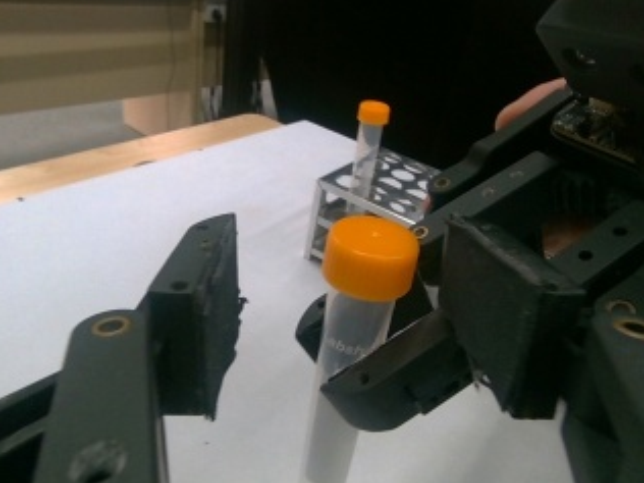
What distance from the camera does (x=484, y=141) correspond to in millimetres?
154

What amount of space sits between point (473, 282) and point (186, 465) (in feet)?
0.61

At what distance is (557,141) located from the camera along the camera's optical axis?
0.14 meters

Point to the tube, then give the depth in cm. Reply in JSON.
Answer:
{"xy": [357, 325], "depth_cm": 10.6}

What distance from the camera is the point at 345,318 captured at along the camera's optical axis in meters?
0.10

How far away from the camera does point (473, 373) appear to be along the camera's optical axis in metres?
0.12

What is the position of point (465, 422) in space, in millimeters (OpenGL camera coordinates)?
(82, -105, -259)

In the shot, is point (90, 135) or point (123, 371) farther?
point (90, 135)

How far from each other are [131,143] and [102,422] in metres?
0.55

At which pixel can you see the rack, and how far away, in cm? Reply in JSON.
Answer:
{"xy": [371, 196], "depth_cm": 31.8}

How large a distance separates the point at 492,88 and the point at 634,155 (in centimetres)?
102.9

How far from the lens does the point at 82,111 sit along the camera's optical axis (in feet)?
7.56

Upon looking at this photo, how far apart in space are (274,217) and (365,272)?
1.065 feet

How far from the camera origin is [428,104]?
116.3cm

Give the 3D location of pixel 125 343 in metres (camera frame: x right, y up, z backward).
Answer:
(-0.030, -0.015, -0.065)

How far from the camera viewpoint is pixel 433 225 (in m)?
0.14

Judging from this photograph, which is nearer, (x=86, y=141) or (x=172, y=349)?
(x=172, y=349)

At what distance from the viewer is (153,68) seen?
160.6 centimetres

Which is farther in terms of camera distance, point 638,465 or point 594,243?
point 594,243
